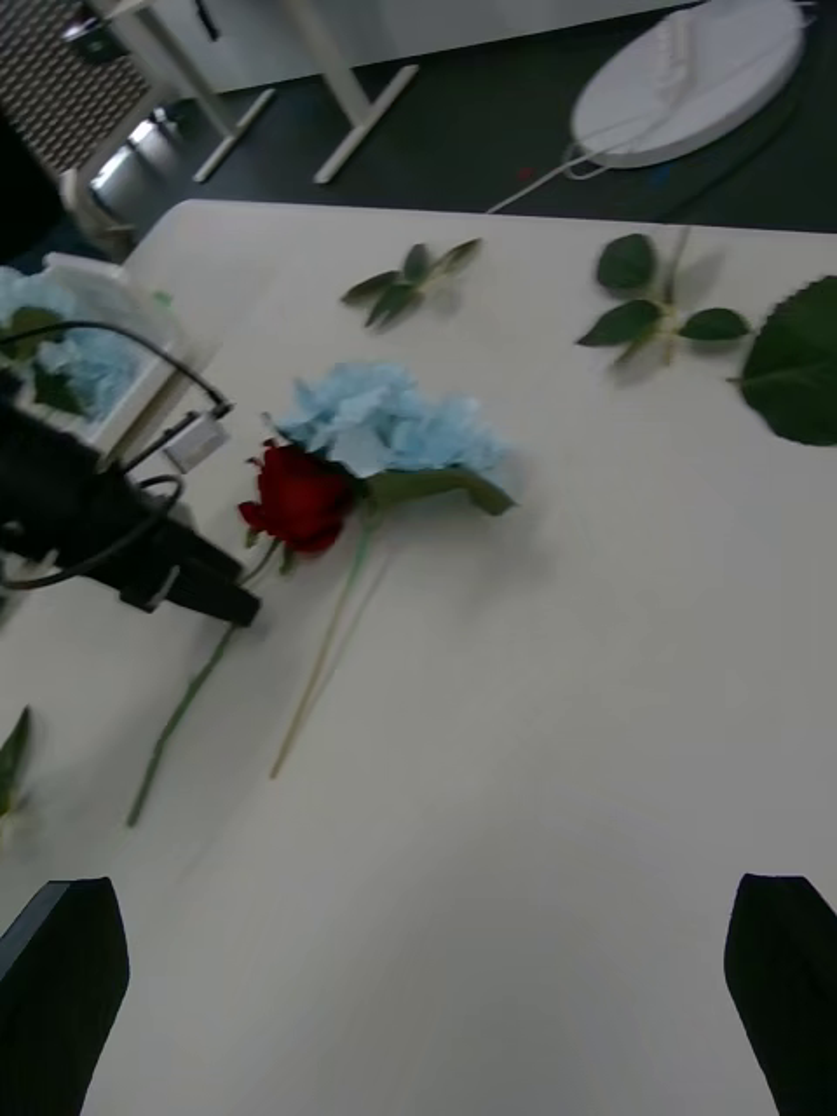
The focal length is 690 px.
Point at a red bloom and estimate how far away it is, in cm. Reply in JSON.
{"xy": [300, 501], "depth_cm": 49.1}
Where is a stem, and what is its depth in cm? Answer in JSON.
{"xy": [361, 551], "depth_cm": 50.0}
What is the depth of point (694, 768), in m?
0.321
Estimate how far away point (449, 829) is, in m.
0.369
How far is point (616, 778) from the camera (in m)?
0.337
